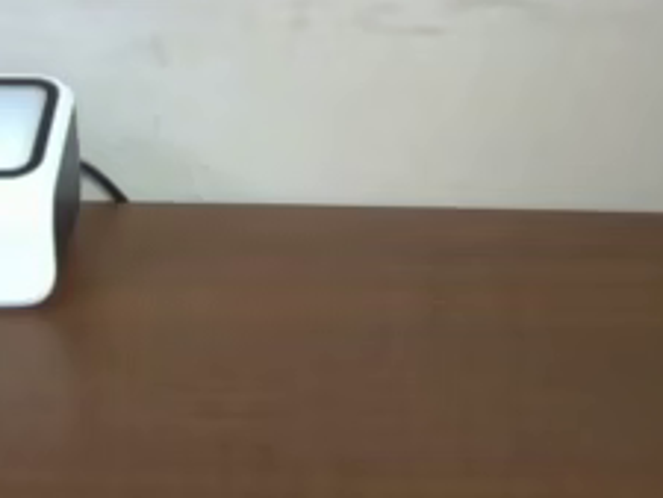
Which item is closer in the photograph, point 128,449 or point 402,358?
point 128,449

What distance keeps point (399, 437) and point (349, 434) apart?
21mm

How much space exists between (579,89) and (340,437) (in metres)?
0.31

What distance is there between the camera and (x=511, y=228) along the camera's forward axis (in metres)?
0.61

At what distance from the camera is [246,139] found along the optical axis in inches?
24.19

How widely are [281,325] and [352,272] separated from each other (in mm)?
73

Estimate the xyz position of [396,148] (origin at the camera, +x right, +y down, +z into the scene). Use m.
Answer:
(0.042, -0.063, 0.617)

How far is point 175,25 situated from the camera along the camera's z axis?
0.58 metres

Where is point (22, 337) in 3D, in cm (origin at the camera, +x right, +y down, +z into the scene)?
(-15.2, 4.4, 47.2)

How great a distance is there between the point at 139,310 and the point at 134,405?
0.09 m

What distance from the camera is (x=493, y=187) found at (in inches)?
24.77

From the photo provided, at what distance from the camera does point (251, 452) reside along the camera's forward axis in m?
0.39

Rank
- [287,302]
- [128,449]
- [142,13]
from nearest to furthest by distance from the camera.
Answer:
[128,449] → [287,302] → [142,13]

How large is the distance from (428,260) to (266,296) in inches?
4.04

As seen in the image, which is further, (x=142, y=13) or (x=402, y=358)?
(x=142, y=13)

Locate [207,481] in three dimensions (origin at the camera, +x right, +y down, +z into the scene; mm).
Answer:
(-49, 92, 375)

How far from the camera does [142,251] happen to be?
0.56 metres

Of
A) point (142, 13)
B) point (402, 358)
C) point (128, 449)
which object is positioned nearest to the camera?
point (128, 449)

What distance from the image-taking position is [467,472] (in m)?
0.38

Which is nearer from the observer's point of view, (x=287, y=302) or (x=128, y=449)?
(x=128, y=449)

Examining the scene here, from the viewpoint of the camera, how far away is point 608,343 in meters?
0.48

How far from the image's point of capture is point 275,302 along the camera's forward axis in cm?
50.9

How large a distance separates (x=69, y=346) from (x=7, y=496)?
11.1 centimetres
